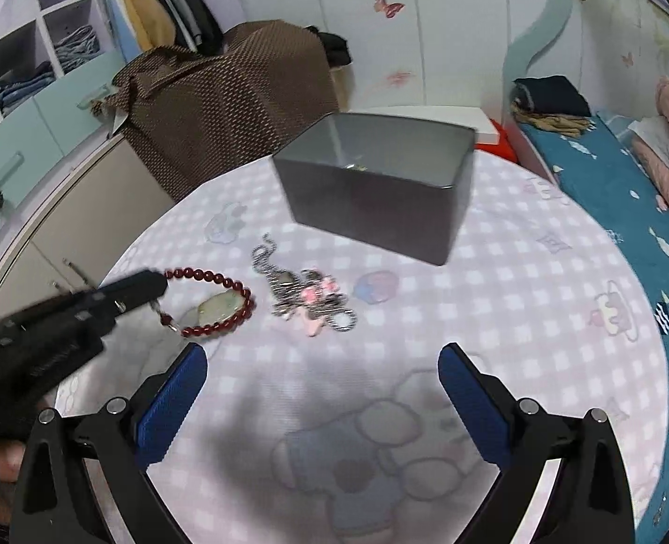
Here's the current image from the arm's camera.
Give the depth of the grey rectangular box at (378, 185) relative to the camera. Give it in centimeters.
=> The z-distance from the camera to the grey rectangular box at (378, 185) is 17.3 centimeters.
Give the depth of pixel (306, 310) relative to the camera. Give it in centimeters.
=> The z-distance from the camera to pixel (306, 310) is 19.4 centimeters.
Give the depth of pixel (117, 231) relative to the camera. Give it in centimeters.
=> The z-distance from the camera to pixel (117, 231) is 66.7 centimeters.
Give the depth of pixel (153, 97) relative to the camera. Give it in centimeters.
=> The z-distance from the camera to pixel (153, 97) is 55.7 centimeters.
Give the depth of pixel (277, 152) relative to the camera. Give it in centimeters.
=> The z-distance from the camera to pixel (277, 152) is 21.6 centimeters.
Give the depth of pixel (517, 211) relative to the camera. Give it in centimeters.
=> The z-distance from the camera to pixel (517, 211) is 21.6 centimeters.
